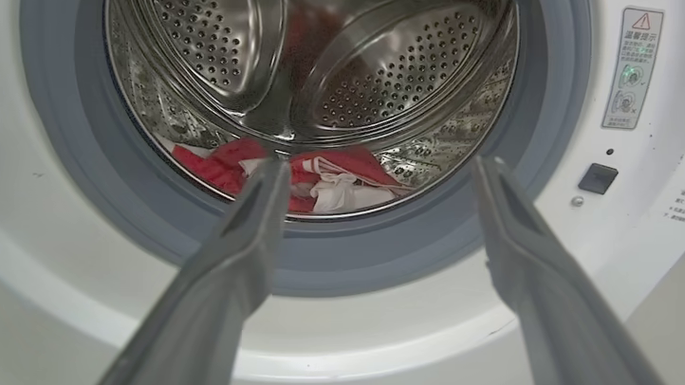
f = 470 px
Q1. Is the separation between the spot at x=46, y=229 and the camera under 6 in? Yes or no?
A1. no

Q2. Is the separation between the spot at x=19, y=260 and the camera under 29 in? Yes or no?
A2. yes

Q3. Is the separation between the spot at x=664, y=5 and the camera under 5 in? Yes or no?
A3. no

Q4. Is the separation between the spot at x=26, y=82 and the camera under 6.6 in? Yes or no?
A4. no

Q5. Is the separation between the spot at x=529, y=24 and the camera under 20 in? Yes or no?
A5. yes

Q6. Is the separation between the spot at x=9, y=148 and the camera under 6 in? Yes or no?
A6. no

